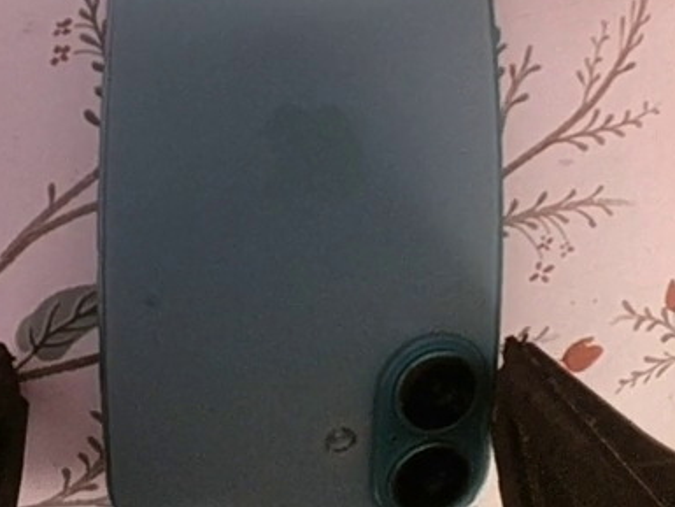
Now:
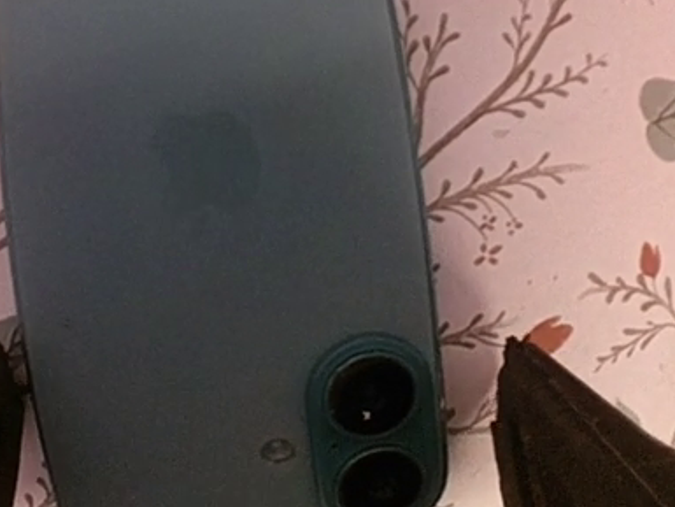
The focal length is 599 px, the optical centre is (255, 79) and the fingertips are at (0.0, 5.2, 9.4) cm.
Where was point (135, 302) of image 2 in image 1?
[223, 282]
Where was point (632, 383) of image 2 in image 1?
[644, 407]
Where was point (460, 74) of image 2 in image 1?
[537, 103]
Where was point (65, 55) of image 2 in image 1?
[178, 30]
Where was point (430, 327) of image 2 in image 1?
[494, 333]
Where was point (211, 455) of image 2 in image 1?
[272, 437]
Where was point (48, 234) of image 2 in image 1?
[143, 204]
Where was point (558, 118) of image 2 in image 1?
[614, 156]
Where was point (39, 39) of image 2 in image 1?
[157, 8]
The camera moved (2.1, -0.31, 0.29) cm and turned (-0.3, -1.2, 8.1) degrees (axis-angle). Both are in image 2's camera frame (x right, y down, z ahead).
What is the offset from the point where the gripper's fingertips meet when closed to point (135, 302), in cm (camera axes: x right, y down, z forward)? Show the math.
Match in image 1: (223, 282)
Lens distortion: large, but it mostly cancels out here
With the camera's turn undone = (223, 282) rotated by (0.3, 1.2, -8.1) degrees = (264, 280)
Disparity in x = 264 − 135 = 129 px
Pixels from centre = 264 − 255 = 9 px
Depth = (focal length × move right − pixels from centre × move ahead) / disparity = (599 × 2.1 − 9 × 0.29) / 129 = (1257.9 − 2.61) / 129 = 1255.29 / 129 = 9.7 cm
Right of the camera ≈ -2.1 cm
Down from the camera ≈ 3.9 cm
From the fingertips = (right, down, depth) − fingertips = (-2.1, 3.9, 9.7) − (0.0, 5.2, 9.4) = (-2.1, -1.3, 0.3) cm
Would the fingertips close on that exact spot? maybe
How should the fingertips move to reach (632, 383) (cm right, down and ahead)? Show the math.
Match in image 1: (644, 407)
Lens distortion: too large to triangulate
Depth ≈ 9.7 cm
Right of the camera ≈ 7.9 cm
Down from the camera ≈ 6.3 cm
From the fingertips = (right, down, depth) − fingertips = (7.9, 6.3, 9.7) − (0.0, 5.2, 9.4) = (7.9, 1.1, 0.3) cm
Would the fingertips close on that exact spot? no
